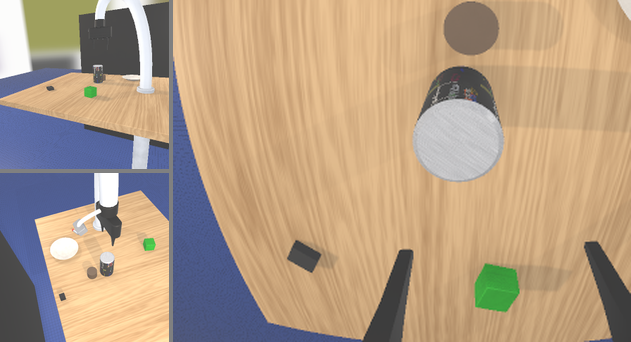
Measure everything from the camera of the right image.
1. depth check: the spot at (419, 204) vs the cylinder at (471, 28), which is farther
[A] the spot at (419, 204) [B] the cylinder at (471, 28)
[A] the spot at (419, 204)
2. Guess how far the cube at (496, 287) is from the lens.
[A] 9.7 inches [B] 16.1 inches [C] 5.8 inches [D] 3.5 inches
[B] 16.1 inches
3. Depth difference? the block at (303, 257) vs. the spot at (442, 167).
[A] 45.8 inches [B] 9.2 inches [C] 26.8 inches [D] 15.7 inches
[B] 9.2 inches
4. Pick the nearer of the spot at (625, 106) and the spot at (457, 114).
[A] the spot at (625, 106) [B] the spot at (457, 114)
[B] the spot at (457, 114)
5. What's the camera's distance to the can at (458, 127)?
[A] 8.9 inches [B] 12.9 inches
[A] 8.9 inches
